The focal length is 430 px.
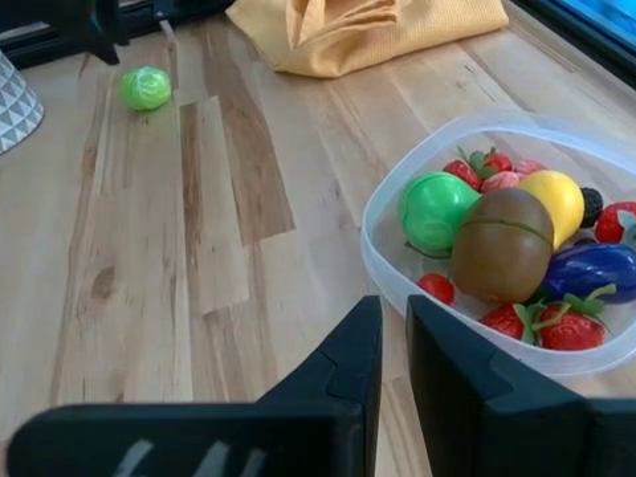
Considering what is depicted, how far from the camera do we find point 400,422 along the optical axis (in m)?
0.233

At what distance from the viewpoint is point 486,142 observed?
0.993 ft

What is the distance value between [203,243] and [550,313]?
0.837 feet

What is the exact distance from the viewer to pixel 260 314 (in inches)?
11.76

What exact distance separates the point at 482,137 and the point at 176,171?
278 mm

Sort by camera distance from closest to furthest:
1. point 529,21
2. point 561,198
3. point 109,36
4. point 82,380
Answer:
point 561,198 < point 82,380 < point 109,36 < point 529,21

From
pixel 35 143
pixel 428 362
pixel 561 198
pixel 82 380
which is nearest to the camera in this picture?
pixel 428 362

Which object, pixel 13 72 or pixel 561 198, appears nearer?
pixel 561 198

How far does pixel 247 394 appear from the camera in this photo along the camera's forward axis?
0.265m

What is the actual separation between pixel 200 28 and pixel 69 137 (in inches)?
9.49

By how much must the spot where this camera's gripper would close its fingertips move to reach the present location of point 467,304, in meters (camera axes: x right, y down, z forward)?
(0.071, 0.021, 0.151)

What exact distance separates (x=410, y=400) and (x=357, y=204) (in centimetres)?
15.9

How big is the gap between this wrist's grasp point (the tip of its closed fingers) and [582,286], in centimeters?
16.6

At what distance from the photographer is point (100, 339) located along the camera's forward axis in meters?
0.316

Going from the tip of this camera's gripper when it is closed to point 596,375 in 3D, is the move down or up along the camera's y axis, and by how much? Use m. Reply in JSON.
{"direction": "down", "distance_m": 0.056}

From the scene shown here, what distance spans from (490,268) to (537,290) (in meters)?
0.038

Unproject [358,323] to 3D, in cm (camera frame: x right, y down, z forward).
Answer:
(0.8, 1.7, 8.7)

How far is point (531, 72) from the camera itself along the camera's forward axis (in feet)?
1.323

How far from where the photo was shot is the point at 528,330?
21.8 centimetres

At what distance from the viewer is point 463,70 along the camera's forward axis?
42.7 centimetres

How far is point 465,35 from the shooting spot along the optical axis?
459 mm

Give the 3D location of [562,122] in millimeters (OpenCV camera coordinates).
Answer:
(208, -99, 349)

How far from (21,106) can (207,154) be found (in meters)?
0.246

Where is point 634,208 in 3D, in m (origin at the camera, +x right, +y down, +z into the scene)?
(0.190, -0.018, 0.242)

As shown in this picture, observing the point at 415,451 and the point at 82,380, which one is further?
the point at 82,380

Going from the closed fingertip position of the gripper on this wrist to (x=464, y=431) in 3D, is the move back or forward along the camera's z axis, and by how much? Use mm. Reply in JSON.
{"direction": "back", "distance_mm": 44}
